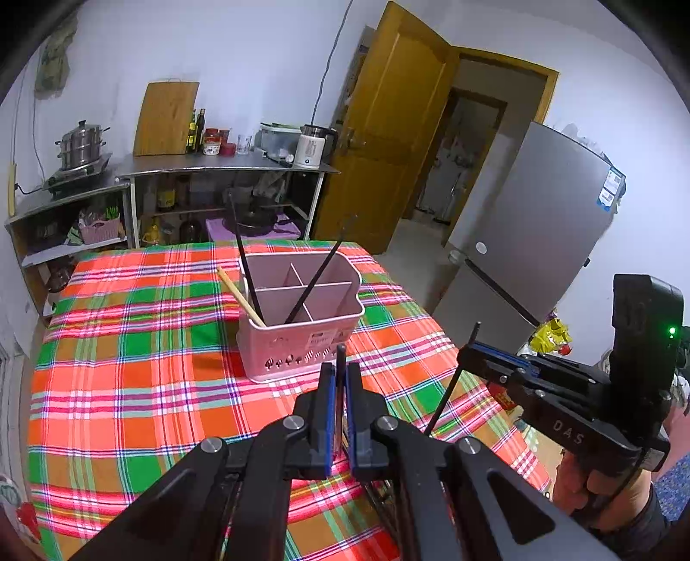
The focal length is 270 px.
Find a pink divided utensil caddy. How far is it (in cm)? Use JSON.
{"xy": [276, 351], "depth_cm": 31.6}
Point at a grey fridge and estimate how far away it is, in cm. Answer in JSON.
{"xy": [552, 209], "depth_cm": 79.2}
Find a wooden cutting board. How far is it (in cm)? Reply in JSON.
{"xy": [171, 115], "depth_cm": 94.7}
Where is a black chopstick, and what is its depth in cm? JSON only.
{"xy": [255, 298], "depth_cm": 29.4}
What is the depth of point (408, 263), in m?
2.414
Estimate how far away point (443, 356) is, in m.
0.469
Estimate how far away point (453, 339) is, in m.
1.324
